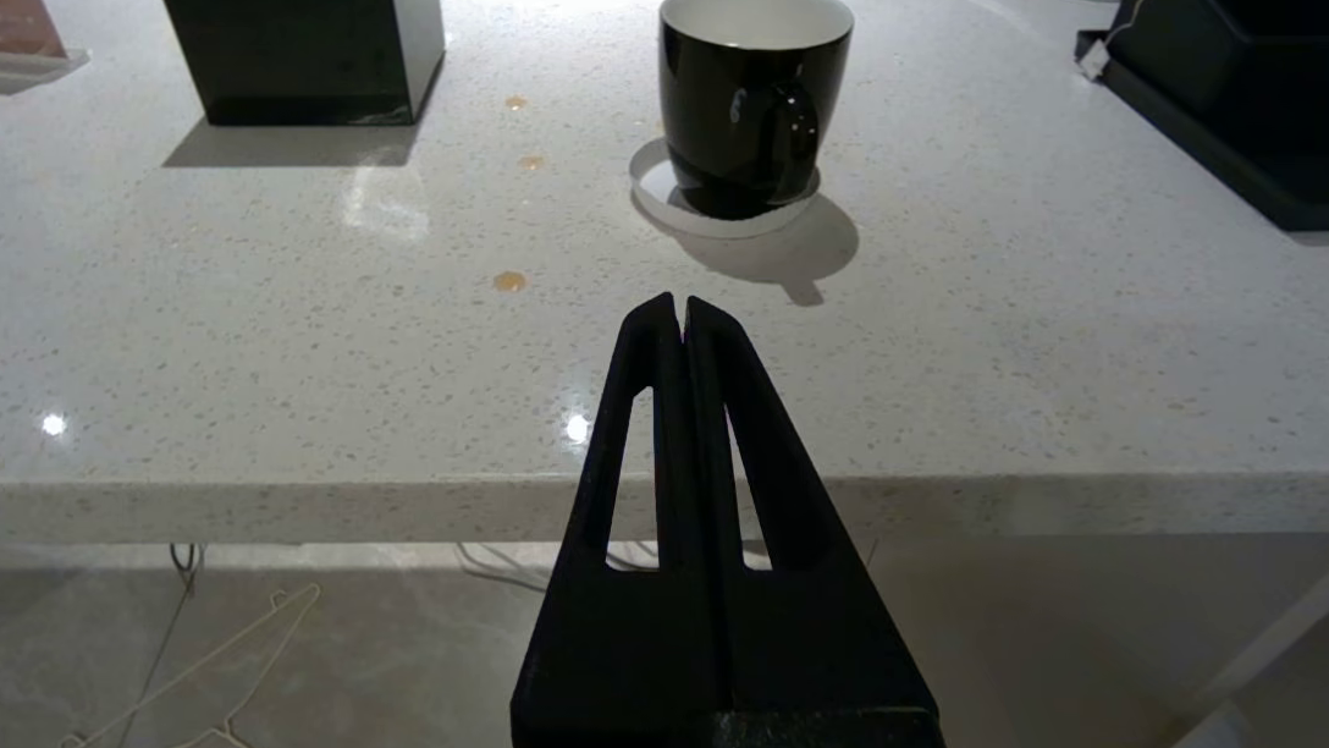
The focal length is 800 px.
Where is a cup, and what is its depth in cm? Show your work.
Location: (722, 131)
Opposite edges: (661, 100), (834, 100)
Size in the image = 834 - 661 = 173 px
Real size: about 8.1 cm
Depth = focal length * real size / size in the image = 800 * 8.1 / 173 = 37.5 cm
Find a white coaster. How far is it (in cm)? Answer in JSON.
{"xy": [651, 170], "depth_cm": 43.3}
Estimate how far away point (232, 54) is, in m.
0.466
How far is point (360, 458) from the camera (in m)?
0.300
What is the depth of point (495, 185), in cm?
44.4
